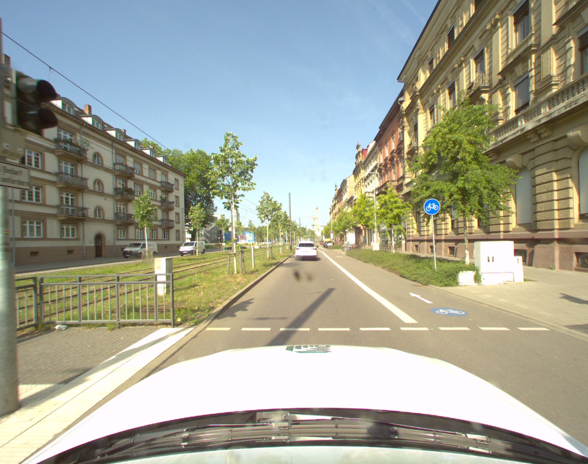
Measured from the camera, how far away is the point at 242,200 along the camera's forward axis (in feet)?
39.9

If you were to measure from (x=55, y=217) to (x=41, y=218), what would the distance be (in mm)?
1414

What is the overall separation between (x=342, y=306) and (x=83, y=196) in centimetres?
3529

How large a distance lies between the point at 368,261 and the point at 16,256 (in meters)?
29.2

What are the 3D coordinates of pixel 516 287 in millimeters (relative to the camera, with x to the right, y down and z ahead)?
(6742, 1652, 7955)

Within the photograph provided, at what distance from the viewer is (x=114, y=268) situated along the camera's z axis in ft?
60.8

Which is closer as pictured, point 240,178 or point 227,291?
point 227,291

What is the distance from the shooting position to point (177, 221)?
52553 mm

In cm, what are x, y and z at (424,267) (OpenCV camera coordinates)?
(566, 153, 1158)

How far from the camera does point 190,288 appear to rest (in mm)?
8998

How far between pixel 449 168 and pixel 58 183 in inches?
1335

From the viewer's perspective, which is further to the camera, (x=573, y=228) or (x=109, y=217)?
(x=109, y=217)

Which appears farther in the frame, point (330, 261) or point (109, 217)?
point (109, 217)

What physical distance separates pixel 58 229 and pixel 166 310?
100 feet

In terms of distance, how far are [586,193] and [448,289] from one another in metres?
7.81

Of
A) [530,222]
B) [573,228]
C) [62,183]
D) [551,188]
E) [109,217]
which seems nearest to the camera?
[573,228]

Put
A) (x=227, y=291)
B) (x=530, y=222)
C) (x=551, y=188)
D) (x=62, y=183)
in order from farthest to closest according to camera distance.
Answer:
1. (x=62, y=183)
2. (x=530, y=222)
3. (x=551, y=188)
4. (x=227, y=291)

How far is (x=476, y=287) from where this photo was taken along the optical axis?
328 inches

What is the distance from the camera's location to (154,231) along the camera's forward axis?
4521 cm

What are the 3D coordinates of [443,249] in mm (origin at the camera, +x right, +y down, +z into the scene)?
(11824, 1412, 21089)

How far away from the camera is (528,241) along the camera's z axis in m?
13.0

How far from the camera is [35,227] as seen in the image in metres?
26.1

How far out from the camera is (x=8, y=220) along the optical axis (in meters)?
23.8
